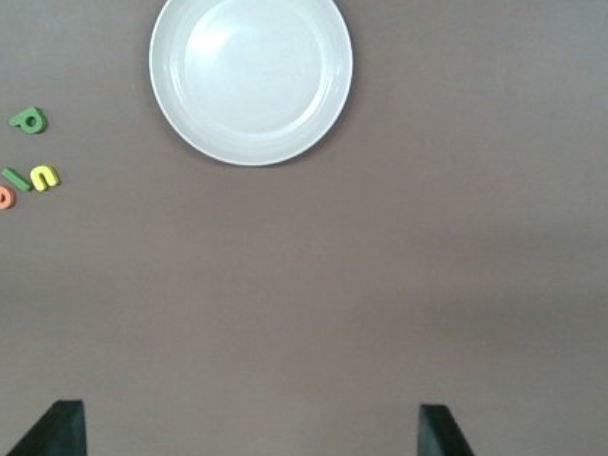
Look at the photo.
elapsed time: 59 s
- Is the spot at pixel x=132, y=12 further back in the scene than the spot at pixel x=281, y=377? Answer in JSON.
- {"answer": false}
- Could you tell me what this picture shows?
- A plain round plate and a few small colourful letter-shaped pieces lie on a grey-brown surface, with two dark gripper tips at the bottom edge.
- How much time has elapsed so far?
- 59 seconds
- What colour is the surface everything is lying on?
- Greyish brown
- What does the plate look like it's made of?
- It seems to be made of glossy ceramic or a smooth plastic.
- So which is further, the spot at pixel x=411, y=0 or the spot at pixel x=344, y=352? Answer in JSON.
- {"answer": "spot at pixel x=344, y=352"}
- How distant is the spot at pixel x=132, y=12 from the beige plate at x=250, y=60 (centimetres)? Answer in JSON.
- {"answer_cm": 13}
